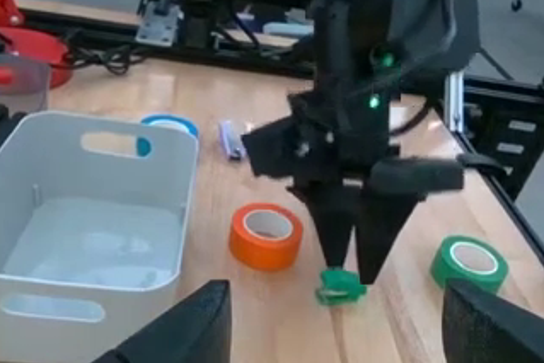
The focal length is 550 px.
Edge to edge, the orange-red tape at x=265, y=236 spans 6 cm.
